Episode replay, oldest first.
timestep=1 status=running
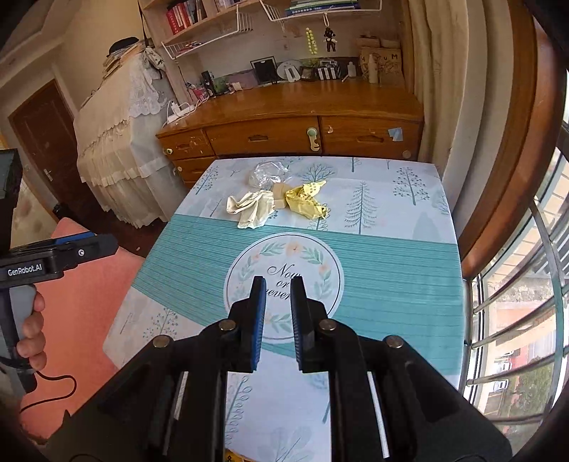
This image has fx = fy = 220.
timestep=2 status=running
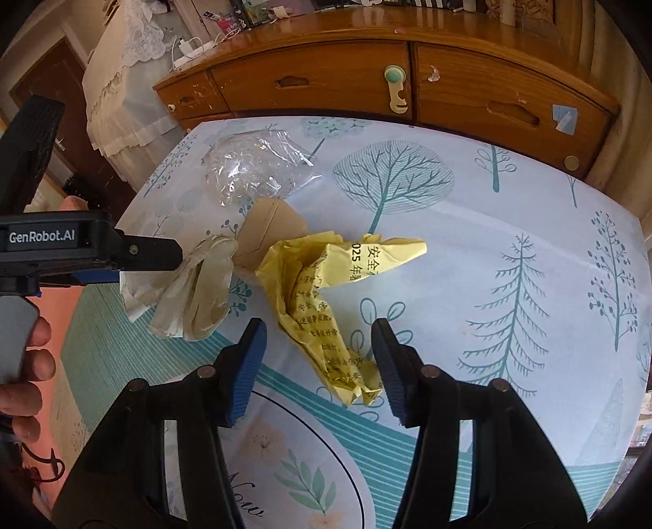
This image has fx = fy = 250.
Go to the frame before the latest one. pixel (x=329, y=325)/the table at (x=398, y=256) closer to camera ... pixel (x=329, y=325)
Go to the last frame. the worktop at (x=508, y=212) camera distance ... 144 mm
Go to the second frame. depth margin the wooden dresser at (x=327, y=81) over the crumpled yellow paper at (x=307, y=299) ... 262 mm
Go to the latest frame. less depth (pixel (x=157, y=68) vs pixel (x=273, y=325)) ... pixel (x=273, y=325)
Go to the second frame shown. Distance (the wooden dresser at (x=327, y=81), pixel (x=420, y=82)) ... 172 mm
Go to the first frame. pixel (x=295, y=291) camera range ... 102 mm
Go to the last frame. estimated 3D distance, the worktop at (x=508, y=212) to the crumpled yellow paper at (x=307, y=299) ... 156 mm
